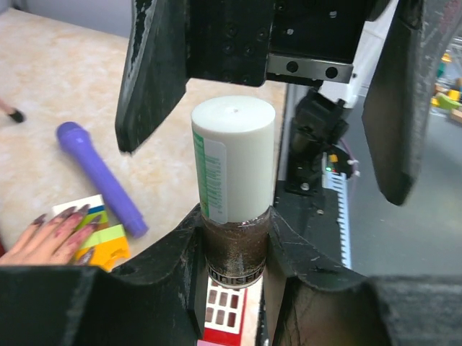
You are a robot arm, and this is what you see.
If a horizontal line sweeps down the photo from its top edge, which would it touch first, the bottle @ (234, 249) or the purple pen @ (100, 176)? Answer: the purple pen
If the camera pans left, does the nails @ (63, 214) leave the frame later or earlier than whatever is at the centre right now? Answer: later
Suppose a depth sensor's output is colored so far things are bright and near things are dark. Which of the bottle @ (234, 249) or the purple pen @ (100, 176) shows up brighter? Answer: the purple pen
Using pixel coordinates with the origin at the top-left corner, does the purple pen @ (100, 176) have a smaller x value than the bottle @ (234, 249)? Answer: yes
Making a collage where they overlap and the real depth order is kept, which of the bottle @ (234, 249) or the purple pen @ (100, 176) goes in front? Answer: the bottle
